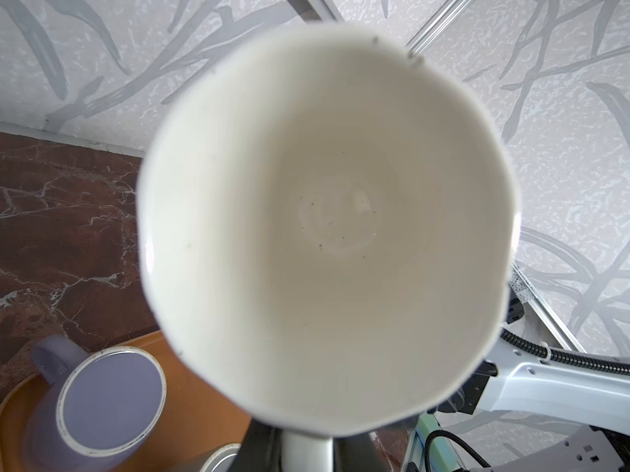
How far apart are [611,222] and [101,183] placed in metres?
0.95

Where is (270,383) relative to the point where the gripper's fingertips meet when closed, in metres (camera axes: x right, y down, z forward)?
(-0.008, -0.017, -0.029)

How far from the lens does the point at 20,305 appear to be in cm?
26.0

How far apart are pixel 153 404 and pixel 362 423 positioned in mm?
239

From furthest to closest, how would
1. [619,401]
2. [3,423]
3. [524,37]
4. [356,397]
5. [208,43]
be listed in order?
1. [524,37]
2. [208,43]
3. [619,401]
4. [3,423]
5. [356,397]

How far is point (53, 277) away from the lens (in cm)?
29.1

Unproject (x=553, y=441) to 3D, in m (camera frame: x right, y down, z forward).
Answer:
(0.542, 0.438, 0.615)

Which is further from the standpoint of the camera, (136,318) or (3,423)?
(136,318)

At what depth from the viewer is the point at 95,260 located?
33.2cm

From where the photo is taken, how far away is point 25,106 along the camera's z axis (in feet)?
1.18

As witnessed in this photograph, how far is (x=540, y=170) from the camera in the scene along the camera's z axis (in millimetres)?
609

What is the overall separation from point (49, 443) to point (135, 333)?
143mm

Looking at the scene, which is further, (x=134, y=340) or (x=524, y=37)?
(x=524, y=37)

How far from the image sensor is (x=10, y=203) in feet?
0.98

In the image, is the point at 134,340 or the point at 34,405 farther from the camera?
the point at 134,340

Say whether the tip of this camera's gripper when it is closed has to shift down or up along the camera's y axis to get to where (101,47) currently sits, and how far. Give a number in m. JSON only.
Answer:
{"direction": "up", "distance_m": 0.296}

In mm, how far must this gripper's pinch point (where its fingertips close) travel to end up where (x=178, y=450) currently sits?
296

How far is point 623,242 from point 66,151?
1015 mm

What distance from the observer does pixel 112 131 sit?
45.7 cm

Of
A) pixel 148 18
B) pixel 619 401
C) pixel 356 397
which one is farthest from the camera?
pixel 148 18

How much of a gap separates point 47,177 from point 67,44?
16.5cm

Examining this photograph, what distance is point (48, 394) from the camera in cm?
20.3

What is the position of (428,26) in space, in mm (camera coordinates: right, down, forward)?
(284, -491, 668)

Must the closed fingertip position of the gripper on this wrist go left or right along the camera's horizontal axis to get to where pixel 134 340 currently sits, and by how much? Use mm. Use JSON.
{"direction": "left", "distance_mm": 208}

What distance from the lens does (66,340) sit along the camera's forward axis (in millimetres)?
223

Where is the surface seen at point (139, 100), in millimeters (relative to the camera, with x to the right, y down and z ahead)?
(-299, -216, 442)

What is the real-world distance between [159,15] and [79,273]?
0.34m
